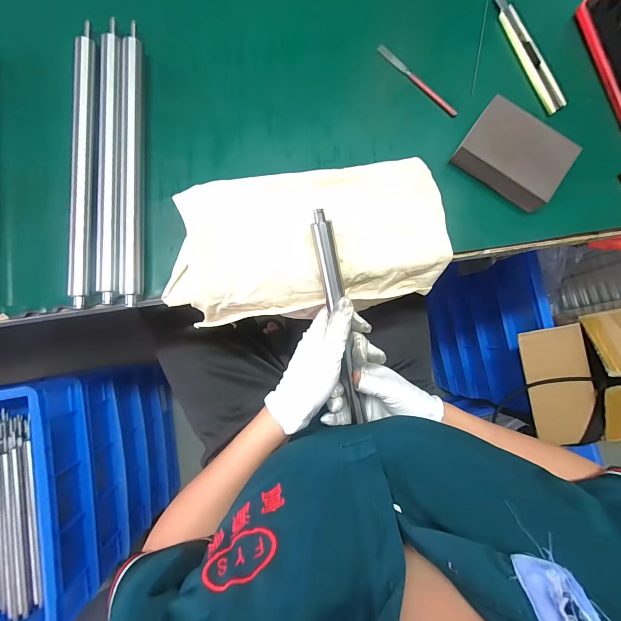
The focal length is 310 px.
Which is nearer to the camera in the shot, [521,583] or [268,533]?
[521,583]

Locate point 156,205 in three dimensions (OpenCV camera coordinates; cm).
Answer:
(-14.7, -10.0, 29.7)

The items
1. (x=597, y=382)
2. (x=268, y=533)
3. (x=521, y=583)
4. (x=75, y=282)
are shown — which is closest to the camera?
(x=521, y=583)

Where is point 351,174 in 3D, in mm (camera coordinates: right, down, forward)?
(39, -130, 297)

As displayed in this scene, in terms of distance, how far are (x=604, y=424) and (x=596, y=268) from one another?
0.926 feet

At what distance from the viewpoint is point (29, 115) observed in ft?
1.062

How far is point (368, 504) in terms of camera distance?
20.5cm

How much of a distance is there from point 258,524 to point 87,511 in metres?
0.563

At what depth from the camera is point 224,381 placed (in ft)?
1.418

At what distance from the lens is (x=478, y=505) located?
193 mm

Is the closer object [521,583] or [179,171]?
[521,583]

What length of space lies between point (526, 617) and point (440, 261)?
251 mm

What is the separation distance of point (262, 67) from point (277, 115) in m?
0.055

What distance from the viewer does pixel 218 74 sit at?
1.046ft

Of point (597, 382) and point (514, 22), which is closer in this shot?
point (514, 22)

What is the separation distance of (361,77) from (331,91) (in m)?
0.034

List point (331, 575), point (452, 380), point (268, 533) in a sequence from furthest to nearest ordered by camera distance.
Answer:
1. point (452, 380)
2. point (268, 533)
3. point (331, 575)

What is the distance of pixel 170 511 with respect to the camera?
0.308 meters

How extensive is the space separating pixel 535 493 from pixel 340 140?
330 millimetres

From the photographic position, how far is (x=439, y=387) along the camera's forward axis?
1.024 meters

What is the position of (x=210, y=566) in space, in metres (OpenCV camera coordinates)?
(-0.063, 0.161, 0.196)

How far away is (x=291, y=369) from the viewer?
12.04 inches

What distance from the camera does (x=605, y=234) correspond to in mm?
312
